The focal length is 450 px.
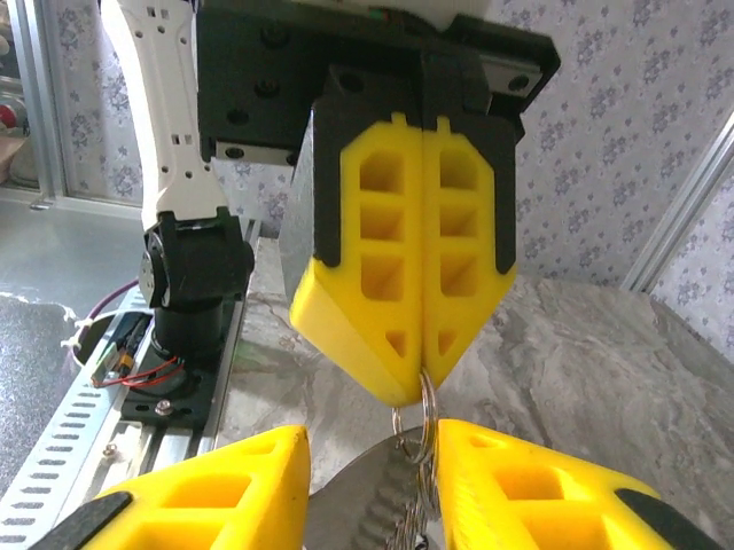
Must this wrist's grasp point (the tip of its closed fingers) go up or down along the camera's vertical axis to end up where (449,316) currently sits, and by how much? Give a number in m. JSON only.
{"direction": "up", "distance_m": 0.026}

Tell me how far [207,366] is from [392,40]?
1.277ft

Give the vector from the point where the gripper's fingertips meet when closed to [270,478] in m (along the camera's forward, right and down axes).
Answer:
(-0.024, -0.016, -0.004)

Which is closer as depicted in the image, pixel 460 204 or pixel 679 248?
pixel 460 204

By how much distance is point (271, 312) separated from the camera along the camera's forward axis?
21.07 inches

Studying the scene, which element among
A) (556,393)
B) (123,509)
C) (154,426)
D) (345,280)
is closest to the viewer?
(123,509)

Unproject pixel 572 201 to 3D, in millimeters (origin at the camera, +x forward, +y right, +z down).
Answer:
(774, 355, -129)

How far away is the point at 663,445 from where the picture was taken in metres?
0.49

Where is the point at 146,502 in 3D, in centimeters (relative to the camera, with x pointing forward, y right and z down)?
(6.3, -3.2, 3.2)

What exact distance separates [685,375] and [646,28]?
49.8 cm

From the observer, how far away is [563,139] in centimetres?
71.2

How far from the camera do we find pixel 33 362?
39.9 centimetres

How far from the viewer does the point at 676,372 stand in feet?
2.02

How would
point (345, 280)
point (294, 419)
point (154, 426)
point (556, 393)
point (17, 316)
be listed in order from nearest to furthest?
point (345, 280)
point (154, 426)
point (294, 419)
point (17, 316)
point (556, 393)

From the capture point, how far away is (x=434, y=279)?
10.2 cm

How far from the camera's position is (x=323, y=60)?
0.359ft

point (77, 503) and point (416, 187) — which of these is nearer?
point (416, 187)

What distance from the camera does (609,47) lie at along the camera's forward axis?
645 millimetres

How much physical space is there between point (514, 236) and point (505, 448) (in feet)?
0.17

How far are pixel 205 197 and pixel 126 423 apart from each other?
0.657 ft

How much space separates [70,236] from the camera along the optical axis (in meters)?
0.57

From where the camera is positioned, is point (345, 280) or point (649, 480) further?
point (649, 480)

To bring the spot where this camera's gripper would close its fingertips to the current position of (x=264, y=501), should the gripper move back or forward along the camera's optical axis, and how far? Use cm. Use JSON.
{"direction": "back", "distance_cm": 3.0}

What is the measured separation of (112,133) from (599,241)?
32.61 inches

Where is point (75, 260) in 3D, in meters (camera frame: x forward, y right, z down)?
(0.533, -0.353, -0.018)

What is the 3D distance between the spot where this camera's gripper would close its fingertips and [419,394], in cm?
1.5

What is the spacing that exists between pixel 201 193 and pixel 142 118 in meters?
0.07
